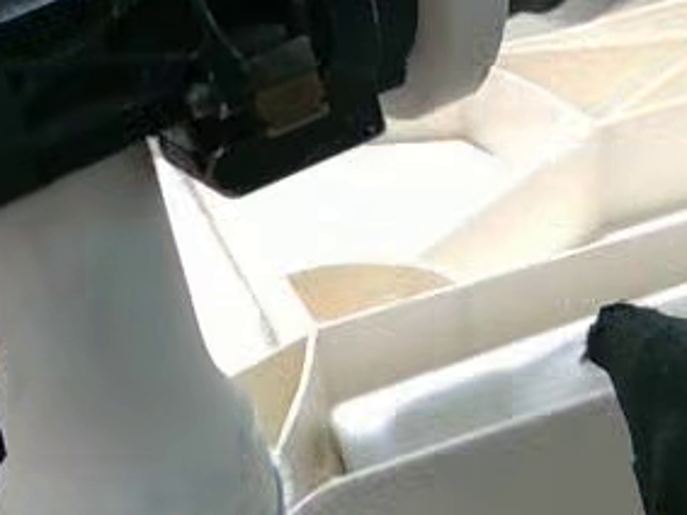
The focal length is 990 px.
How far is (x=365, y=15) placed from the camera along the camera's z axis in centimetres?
11.9

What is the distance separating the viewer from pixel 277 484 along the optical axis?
0.632 feet

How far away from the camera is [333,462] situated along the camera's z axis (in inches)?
8.49

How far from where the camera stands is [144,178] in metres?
0.136

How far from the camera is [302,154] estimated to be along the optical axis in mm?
122

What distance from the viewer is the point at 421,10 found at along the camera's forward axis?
128 millimetres

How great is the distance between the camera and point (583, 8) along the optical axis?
0.163 metres

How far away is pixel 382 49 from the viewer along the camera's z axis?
0.125m
